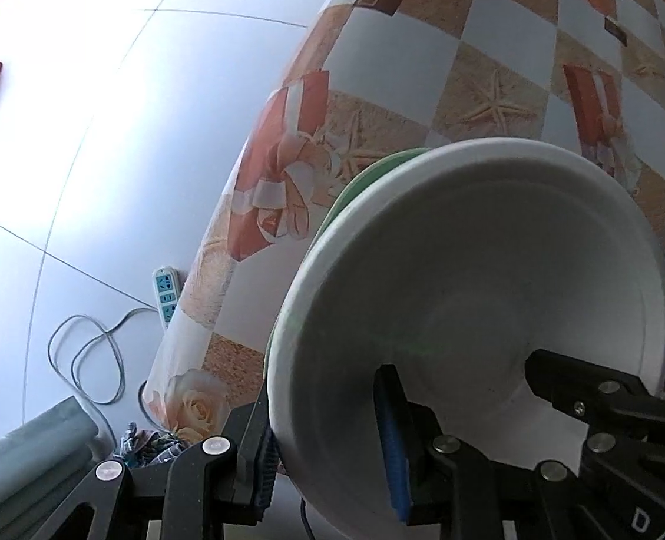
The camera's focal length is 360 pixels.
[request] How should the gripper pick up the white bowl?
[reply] Pinch its rim gently with one finger inside and one outside, then lift it slowly and keep it level.
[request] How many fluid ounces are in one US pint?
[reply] There are 16 US fluid ounces in one US pint.
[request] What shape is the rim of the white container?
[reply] Its rim is round.
[request] Camera distance of the table @ (517,31)?
[reply] 0.179 meters.
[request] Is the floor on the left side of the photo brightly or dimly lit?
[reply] Brightly.
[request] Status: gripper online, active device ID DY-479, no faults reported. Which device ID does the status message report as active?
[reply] It reports DY-479.
